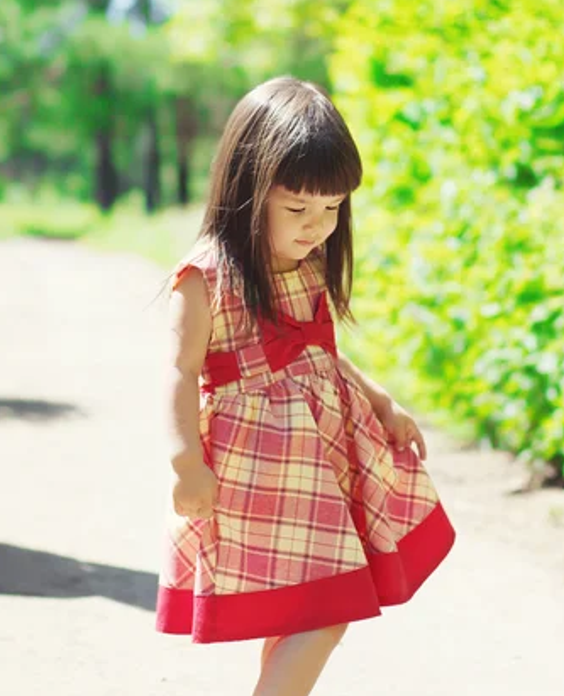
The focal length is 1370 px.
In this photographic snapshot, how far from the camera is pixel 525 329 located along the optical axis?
20.0 feet

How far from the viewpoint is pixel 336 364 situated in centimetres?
331

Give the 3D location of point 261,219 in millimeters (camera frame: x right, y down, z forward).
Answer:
(-47, -296, 3145)

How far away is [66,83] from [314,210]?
3848 centimetres

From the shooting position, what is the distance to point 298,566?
9.90ft

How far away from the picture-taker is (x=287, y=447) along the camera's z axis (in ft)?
10.0

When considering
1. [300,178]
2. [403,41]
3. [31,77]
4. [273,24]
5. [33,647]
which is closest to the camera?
[300,178]

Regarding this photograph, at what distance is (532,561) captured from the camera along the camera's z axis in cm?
535

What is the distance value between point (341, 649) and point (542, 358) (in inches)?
84.4

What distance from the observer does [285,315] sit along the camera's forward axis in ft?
10.6

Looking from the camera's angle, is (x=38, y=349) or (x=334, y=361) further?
(x=38, y=349)

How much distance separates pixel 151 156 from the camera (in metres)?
41.0

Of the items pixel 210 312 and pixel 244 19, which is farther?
pixel 244 19

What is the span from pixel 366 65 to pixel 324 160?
517 cm

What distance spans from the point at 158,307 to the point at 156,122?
27.2m

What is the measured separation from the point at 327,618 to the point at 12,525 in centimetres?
315

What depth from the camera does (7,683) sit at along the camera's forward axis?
12.8 feet

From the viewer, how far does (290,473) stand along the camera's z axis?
10.0ft

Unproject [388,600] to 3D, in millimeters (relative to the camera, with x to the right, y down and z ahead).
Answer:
(243, 575, 3099)

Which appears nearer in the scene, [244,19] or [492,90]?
[492,90]

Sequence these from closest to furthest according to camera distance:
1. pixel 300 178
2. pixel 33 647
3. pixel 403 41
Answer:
pixel 300 178 < pixel 33 647 < pixel 403 41

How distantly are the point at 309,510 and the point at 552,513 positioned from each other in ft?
10.8

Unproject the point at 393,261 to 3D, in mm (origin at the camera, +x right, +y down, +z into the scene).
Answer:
(656, -507, 8012)
